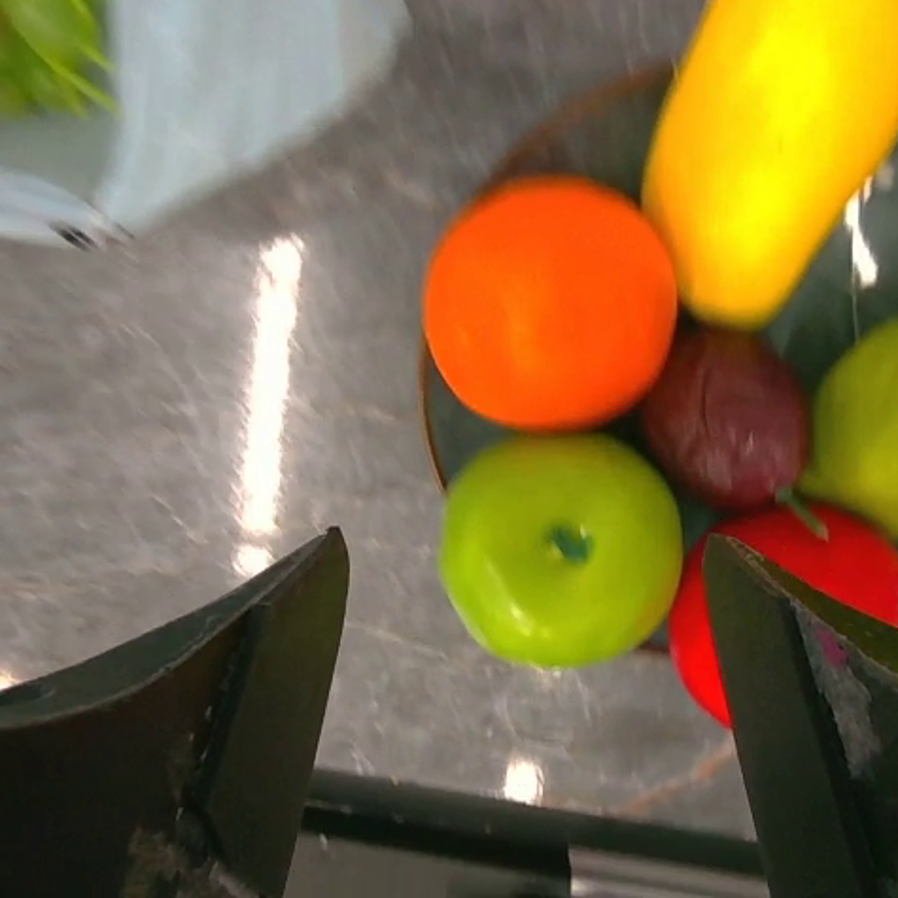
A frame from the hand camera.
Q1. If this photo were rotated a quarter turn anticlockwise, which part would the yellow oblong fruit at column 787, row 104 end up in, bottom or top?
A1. top

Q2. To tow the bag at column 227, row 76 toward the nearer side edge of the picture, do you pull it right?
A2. no

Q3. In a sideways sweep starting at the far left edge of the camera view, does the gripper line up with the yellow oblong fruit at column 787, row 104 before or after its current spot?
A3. after

